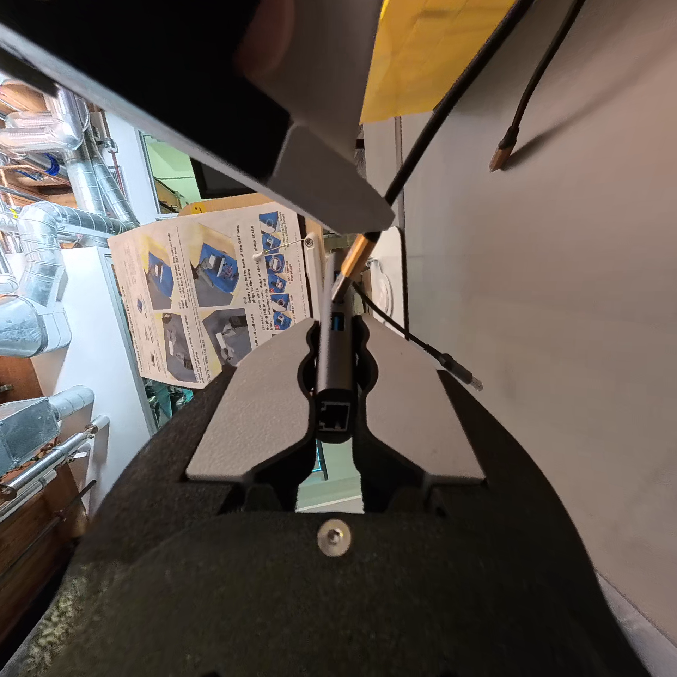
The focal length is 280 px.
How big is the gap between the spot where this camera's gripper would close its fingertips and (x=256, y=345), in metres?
0.342

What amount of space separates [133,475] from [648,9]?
0.264 m

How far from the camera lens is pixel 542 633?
40mm

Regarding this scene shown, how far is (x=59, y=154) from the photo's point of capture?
2775 mm

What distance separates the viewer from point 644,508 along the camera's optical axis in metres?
0.154

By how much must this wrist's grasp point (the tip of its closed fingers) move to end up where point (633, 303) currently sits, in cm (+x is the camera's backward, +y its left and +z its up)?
(-0.3, -15.4, 1.0)

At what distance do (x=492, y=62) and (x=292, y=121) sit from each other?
25.9 centimetres

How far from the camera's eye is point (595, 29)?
0.148 m

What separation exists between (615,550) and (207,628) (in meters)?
0.245

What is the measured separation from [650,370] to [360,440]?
0.167 metres

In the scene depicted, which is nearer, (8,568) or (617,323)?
(617,323)

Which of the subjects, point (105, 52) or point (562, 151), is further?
point (562, 151)

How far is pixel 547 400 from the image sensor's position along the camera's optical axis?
0.206 metres

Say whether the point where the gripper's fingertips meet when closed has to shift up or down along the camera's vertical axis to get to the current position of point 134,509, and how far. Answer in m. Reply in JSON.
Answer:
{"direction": "down", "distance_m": 0.042}

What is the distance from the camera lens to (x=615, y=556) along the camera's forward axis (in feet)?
0.566

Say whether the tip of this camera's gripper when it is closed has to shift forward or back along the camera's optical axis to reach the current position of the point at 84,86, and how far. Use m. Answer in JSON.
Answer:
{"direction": "back", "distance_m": 0.097}

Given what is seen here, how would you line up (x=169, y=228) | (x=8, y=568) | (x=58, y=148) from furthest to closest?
(x=58, y=148) → (x=8, y=568) → (x=169, y=228)

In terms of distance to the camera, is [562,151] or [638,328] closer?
[638,328]

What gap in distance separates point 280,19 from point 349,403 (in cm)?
9.0

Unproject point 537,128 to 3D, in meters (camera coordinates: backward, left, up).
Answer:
(-0.187, -0.131, 0.138)

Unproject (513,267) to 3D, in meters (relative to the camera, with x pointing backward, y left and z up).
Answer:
(-0.222, -0.137, 0.056)

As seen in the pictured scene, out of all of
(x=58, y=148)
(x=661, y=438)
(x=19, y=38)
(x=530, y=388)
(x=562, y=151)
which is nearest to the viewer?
(x=19, y=38)

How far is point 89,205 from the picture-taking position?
9.001ft

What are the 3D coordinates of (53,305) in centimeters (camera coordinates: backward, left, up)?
(-227.4, 228.0, 26.4)

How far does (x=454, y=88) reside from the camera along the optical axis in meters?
0.091

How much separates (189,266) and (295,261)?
177 millimetres

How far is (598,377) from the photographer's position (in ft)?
0.554
